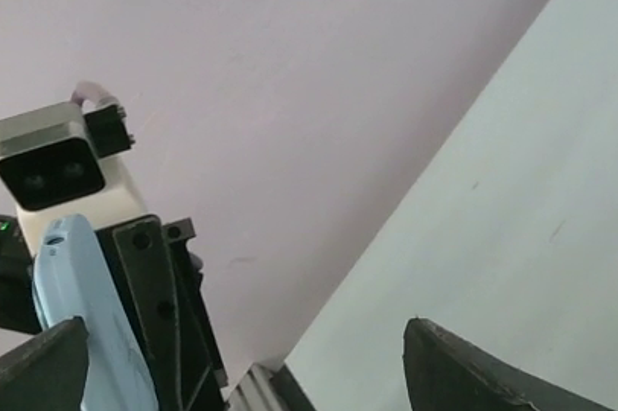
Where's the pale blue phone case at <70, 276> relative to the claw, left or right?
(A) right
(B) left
B
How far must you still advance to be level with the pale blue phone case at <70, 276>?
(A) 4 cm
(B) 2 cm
B
